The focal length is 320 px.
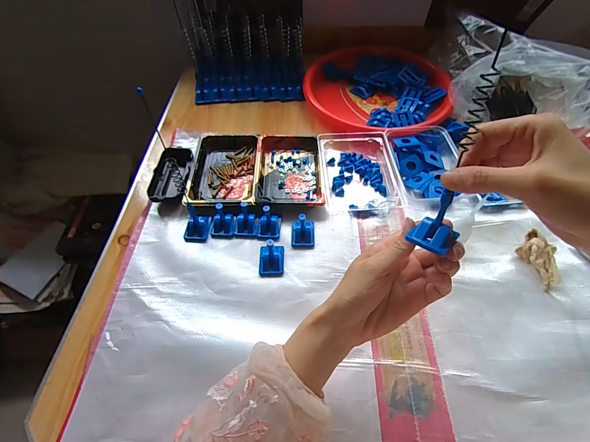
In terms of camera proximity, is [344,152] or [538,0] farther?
[538,0]

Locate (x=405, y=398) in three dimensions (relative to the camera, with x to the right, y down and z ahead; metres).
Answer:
(0.121, 0.193, 0.349)

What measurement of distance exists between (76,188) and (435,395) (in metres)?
1.13

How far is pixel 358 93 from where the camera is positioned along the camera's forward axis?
689mm

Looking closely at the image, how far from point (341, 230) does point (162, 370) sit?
0.956ft

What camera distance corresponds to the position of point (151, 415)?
1.155 feet

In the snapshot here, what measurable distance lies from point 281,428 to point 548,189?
0.850 feet

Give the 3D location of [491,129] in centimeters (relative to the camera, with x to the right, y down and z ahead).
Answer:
(14.8, -6.9, 23.5)

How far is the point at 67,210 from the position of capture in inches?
40.87

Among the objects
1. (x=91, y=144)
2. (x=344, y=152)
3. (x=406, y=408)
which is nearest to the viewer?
(x=406, y=408)

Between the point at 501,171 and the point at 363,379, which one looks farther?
the point at 363,379

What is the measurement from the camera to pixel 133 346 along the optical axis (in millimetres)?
392

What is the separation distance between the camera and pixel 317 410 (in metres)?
0.27

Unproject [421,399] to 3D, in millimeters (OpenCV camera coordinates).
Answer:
(139, 194, 348)

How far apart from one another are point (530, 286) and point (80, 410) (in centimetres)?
56.0

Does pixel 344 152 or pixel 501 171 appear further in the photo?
pixel 344 152

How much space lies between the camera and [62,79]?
3.153 feet

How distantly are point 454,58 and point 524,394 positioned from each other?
630mm

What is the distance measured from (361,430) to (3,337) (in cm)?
114.9

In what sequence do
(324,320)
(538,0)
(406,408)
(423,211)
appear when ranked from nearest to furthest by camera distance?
(324,320), (406,408), (423,211), (538,0)

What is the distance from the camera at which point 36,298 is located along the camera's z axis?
944mm

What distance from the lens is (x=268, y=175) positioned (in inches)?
21.72

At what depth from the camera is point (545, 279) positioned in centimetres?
41.6
